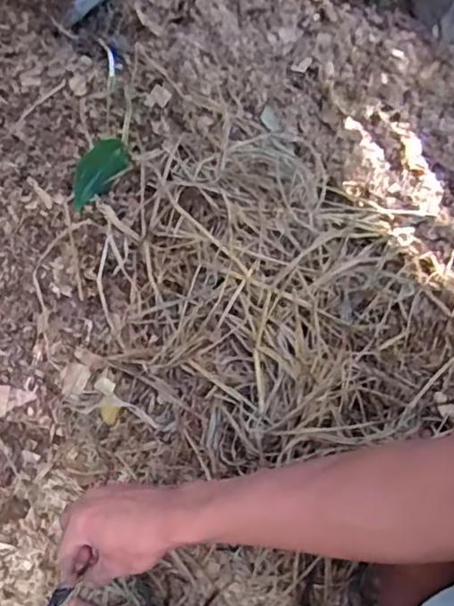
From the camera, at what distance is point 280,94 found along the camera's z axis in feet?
2.793

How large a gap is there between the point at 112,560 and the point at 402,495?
252 mm

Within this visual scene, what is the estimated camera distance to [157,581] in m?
0.631

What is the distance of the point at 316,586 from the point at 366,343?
282 mm

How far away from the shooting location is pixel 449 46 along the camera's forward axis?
1478 millimetres

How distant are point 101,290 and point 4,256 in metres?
0.106

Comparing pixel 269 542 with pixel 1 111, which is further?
pixel 1 111

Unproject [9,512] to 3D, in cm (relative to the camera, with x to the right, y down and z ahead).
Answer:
(-24.3, 23.4, 63.1)

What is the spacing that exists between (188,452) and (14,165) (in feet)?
1.161

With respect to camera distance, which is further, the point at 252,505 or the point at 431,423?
the point at 431,423

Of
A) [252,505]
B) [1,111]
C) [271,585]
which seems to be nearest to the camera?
[252,505]

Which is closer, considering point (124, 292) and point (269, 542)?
point (269, 542)

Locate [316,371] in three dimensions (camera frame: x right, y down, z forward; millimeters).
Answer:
(94, 77, 654)

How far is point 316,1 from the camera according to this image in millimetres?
998

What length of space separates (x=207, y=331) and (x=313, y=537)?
0.940 ft

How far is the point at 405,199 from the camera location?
99.1cm

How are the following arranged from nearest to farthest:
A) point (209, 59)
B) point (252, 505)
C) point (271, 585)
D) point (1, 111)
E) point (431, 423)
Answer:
point (252, 505), point (271, 585), point (1, 111), point (431, 423), point (209, 59)

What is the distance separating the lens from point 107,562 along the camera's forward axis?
0.507m

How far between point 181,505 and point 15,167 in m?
0.384

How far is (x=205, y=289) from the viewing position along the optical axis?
0.705 m

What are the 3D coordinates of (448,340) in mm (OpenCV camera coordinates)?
(287, 55, 823)

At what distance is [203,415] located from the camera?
654mm

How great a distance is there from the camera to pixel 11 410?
2.038ft
